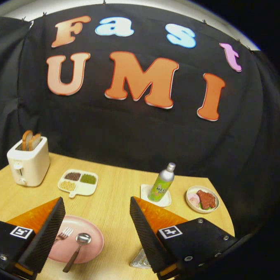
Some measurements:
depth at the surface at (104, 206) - 0.421 meters.
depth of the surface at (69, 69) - 0.623 meters.
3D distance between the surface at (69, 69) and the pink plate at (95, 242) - 0.942 meters.
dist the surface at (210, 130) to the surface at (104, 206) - 0.712 meters.
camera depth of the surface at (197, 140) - 0.755 meters.
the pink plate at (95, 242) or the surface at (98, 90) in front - The pink plate at (95, 242).
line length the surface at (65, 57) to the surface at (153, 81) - 0.550 meters.
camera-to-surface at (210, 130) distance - 0.734 meters.
